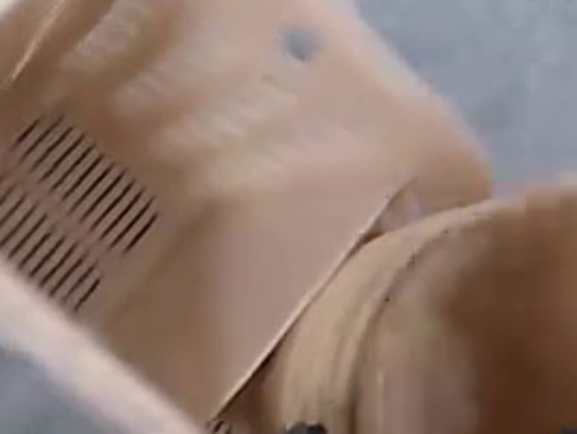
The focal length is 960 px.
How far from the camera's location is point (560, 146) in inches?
14.83

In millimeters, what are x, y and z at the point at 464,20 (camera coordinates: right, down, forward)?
(66, -73, 362)

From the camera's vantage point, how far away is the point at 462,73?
1.186 feet

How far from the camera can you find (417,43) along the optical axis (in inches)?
13.95

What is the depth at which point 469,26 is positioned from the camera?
1.191 feet

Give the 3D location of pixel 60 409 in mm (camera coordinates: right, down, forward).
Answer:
(-69, 59, 302)

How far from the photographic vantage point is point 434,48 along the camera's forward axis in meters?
0.357

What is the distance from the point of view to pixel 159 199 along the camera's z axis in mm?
312

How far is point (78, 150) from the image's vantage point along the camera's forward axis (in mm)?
307

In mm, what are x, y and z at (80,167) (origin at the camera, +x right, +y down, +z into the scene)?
(-63, -14, 307)

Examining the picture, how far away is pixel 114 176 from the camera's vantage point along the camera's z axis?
1.015 feet

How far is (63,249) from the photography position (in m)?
0.304
